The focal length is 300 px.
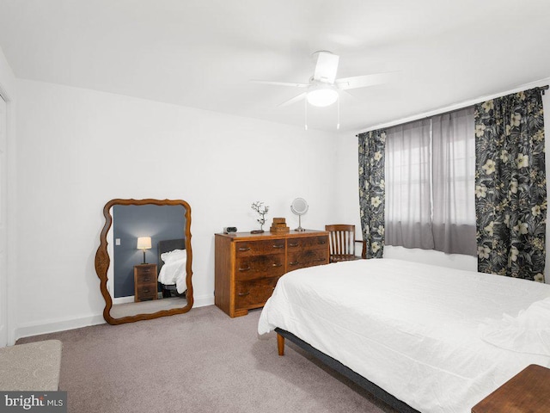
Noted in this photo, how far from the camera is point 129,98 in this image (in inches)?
137

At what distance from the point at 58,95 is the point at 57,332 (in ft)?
8.07

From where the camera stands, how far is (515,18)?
2.01m

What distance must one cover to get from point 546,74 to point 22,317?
221 inches

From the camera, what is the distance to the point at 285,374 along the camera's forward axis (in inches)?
90.7

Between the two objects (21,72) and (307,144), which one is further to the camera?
(307,144)

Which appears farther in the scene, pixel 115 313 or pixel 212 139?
pixel 212 139

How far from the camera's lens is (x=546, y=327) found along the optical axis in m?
1.23

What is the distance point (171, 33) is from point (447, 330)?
2.57 m

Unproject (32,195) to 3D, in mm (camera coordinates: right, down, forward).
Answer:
(-2451, -108, 3025)

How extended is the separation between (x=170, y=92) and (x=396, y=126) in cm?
307

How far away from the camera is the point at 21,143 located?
117 inches

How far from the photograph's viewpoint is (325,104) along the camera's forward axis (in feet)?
8.18

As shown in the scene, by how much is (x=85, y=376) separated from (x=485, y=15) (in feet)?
12.5

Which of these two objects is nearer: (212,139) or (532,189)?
(532,189)

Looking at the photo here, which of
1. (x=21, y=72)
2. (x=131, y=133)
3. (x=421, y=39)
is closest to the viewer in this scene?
(x=421, y=39)

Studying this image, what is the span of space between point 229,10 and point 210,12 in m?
0.13

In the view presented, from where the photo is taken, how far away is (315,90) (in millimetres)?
2371

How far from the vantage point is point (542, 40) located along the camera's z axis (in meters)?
2.29

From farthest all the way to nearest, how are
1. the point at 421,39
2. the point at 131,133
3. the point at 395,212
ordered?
1. the point at 395,212
2. the point at 131,133
3. the point at 421,39

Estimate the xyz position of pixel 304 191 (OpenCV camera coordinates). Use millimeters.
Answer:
(484, -246, 4895)

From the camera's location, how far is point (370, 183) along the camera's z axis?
4605 millimetres

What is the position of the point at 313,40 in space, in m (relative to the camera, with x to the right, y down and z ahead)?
(0.29, -1.26, 2.27)
